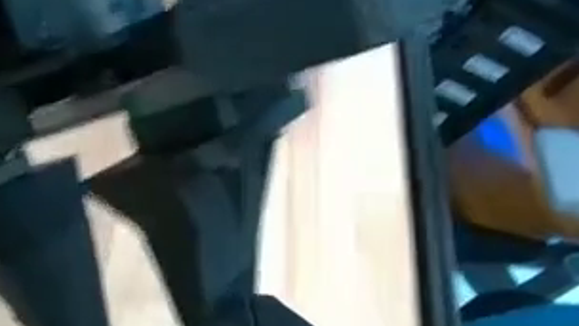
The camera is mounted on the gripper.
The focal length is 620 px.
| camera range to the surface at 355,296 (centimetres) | 34.3 |
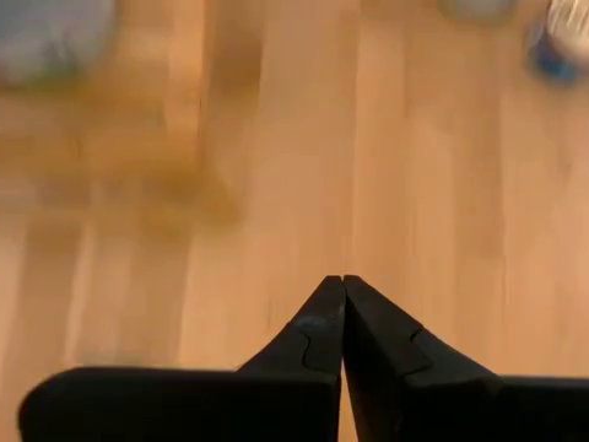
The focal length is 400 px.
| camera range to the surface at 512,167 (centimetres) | 36.7 |
